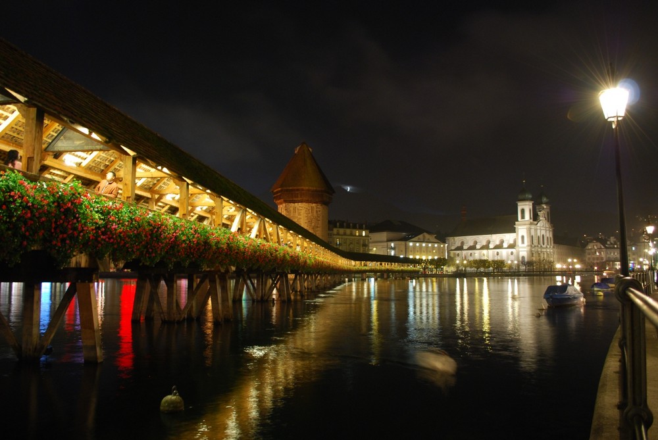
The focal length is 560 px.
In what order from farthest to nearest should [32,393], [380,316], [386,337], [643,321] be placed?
[380,316] → [386,337] → [32,393] → [643,321]

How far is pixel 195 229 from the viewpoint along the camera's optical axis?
16.6m

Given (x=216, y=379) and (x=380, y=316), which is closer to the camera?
(x=216, y=379)

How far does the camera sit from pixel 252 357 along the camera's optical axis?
47.2ft

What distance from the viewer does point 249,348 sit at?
16047 millimetres

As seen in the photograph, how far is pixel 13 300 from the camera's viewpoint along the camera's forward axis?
38.1m

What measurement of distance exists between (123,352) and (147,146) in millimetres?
5568

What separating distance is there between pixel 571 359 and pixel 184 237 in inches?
426

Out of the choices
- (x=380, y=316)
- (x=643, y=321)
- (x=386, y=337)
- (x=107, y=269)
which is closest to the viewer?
(x=643, y=321)

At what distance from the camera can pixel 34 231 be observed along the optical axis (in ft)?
31.8

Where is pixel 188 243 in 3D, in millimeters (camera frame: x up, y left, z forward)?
(-653, 3984, 16016)

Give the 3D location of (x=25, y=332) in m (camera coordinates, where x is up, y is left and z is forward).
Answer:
(-2.55, 6.88, 12.79)

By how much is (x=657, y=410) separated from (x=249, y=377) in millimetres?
7555

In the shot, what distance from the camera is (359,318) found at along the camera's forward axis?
25.9 m

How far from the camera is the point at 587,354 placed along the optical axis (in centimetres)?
1570

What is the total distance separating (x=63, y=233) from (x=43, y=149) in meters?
3.48

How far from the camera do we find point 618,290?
5969 mm

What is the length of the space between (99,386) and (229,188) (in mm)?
15124

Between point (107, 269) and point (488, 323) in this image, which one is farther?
point (488, 323)

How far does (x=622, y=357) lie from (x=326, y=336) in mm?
10965

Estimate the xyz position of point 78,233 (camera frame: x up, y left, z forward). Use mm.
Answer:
(-258, 4669, 10531)

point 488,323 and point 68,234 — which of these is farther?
point 488,323

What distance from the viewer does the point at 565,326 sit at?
23.1 meters
